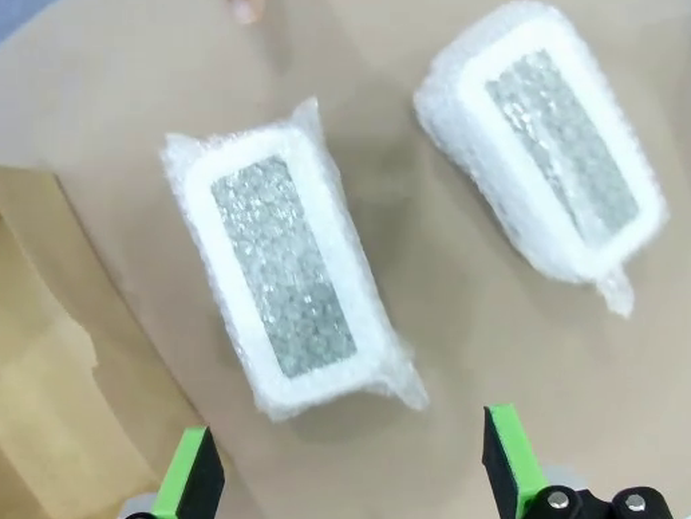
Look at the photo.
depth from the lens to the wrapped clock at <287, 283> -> Maybe 9.6 in.
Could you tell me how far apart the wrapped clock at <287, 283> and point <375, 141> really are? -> Approximately 4.3 in.
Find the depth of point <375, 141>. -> Depth: 11.5 in.
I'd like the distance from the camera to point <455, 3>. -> Approximately 11.2 in.
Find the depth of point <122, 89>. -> I'd estimate 11.5 in.
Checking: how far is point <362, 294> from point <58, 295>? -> I'd say 6.3 in.
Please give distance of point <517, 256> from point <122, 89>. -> That's roughly 11.1 in.
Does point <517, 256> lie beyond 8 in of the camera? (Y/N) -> Y
